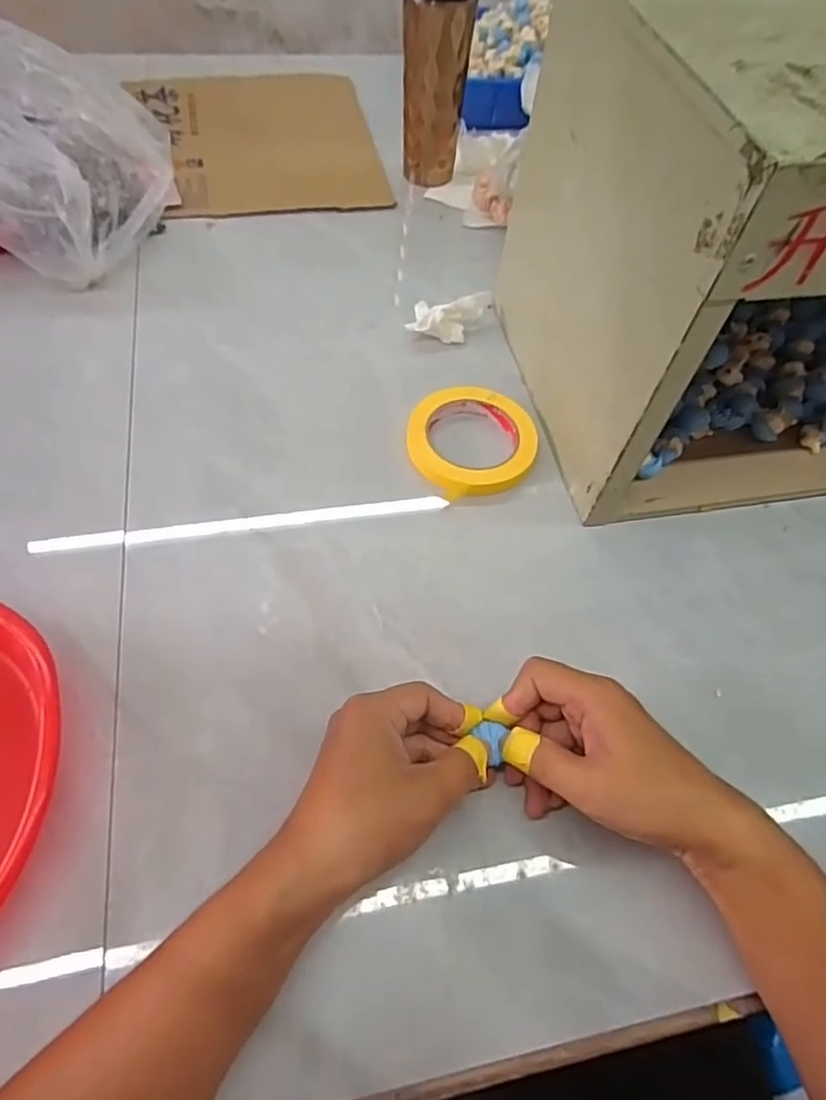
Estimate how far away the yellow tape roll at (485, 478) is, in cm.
54.1
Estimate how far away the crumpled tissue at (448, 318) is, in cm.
61.9
